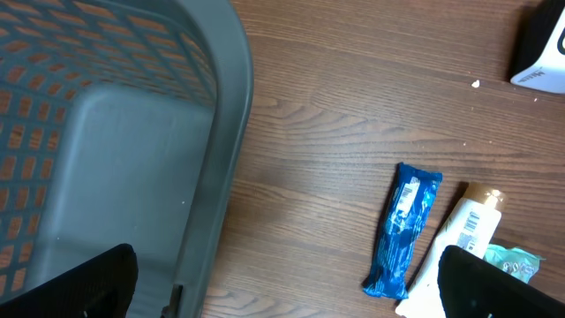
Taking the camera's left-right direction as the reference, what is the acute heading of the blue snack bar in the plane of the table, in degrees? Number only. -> 72
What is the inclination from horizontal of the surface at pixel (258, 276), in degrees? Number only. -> 0
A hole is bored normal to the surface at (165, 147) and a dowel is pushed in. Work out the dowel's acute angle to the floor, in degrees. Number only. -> 90
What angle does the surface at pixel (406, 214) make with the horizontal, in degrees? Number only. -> 9
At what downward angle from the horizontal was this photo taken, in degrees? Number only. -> 89
